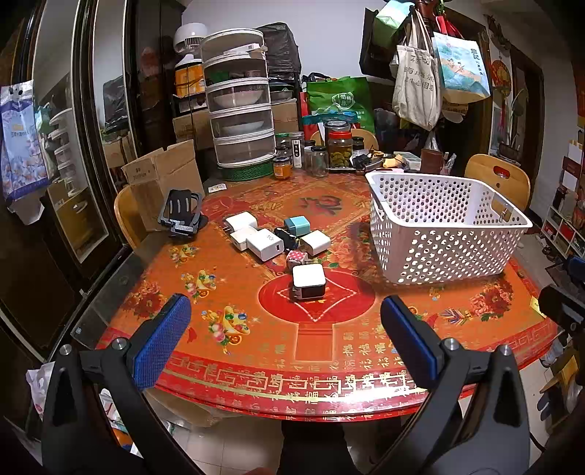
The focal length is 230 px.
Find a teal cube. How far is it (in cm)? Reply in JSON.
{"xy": [299, 226], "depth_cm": 46.3}
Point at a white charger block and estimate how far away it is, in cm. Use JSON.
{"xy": [265, 244], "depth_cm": 41.2}
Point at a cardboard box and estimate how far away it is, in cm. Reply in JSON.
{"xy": [159, 172], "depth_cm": 47.6}
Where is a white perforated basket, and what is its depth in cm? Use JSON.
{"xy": [437, 228], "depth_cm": 24.6}
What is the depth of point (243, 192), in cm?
73.3
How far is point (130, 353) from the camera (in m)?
0.058
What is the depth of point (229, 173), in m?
0.834
